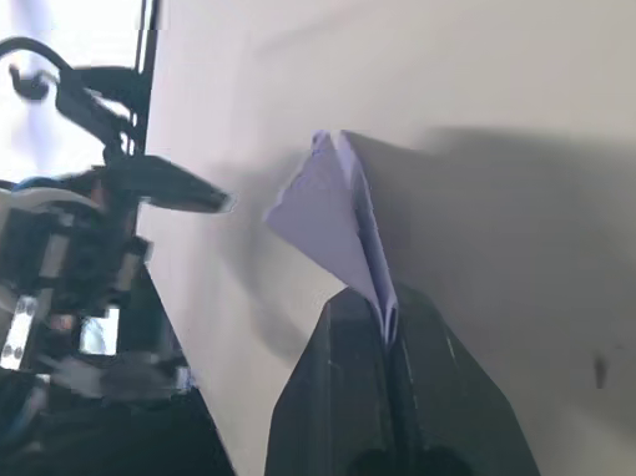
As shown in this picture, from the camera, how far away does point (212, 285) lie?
31.0 cm

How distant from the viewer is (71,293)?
229 mm

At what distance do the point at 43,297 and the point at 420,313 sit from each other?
0.671 ft

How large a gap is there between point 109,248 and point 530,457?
8.49 inches

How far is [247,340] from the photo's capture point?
0.847 feet

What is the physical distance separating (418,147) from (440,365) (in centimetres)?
9.6

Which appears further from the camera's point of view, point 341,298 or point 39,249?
point 39,249

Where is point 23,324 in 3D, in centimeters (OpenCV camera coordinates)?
(-13.6, 4.0, 22.5)

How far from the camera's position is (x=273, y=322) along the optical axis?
23.4 centimetres

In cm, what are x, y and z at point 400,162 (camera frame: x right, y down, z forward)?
(2.7, -2.4, 15.7)

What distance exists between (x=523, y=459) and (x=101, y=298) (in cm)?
21.9

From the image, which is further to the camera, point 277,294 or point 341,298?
point 277,294

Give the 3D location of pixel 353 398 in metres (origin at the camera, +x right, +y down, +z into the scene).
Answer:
(0.005, 0.021, 0.064)

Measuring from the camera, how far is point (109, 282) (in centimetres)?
23.6

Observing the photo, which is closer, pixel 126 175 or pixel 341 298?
pixel 341 298

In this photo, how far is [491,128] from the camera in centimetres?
12.6

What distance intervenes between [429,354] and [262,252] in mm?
186

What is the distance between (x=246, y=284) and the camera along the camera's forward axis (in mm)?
265

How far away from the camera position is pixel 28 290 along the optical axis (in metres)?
0.22

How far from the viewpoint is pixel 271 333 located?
0.772 feet

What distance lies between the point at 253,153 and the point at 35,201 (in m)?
0.11
